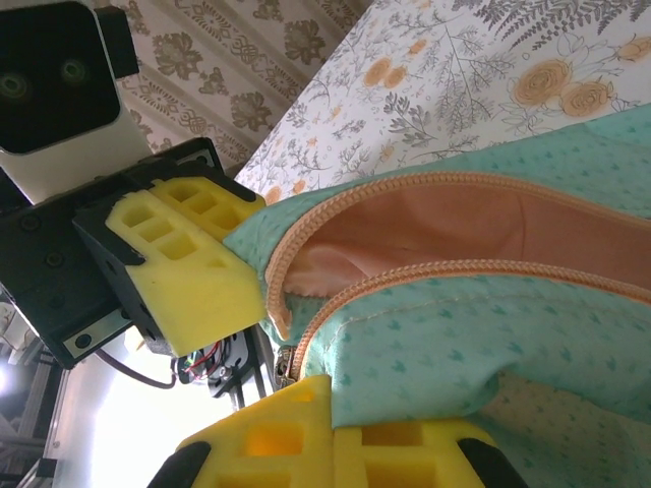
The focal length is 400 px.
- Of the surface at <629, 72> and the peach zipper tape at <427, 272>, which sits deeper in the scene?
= surface at <629, 72>
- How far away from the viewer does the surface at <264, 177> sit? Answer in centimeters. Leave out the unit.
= 55.8
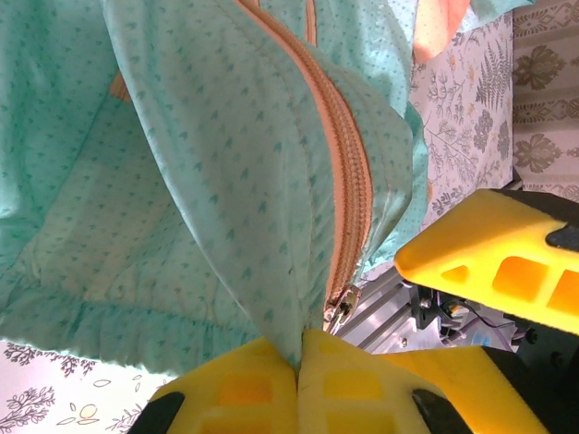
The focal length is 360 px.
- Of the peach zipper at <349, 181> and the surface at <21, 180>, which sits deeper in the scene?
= surface at <21, 180>
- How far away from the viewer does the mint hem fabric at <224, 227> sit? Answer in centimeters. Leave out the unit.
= 9.5
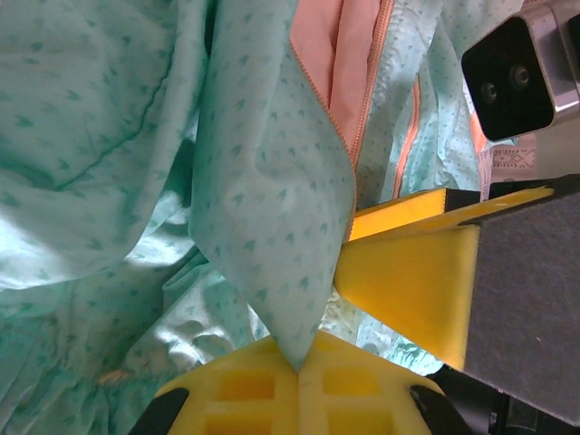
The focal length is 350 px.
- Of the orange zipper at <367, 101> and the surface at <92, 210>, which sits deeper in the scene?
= orange zipper at <367, 101>
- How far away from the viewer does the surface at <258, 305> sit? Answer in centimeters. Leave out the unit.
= 7.7
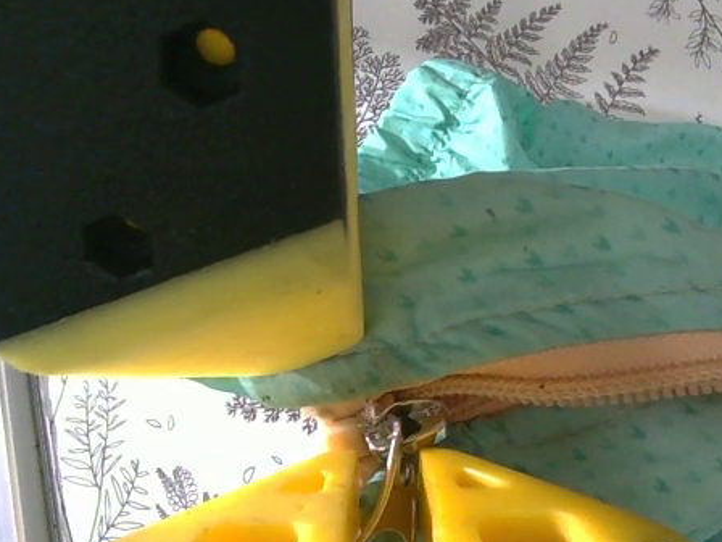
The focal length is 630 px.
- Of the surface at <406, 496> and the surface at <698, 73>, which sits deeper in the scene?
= surface at <698, 73>
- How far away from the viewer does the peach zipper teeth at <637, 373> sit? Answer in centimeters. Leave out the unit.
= 9.6
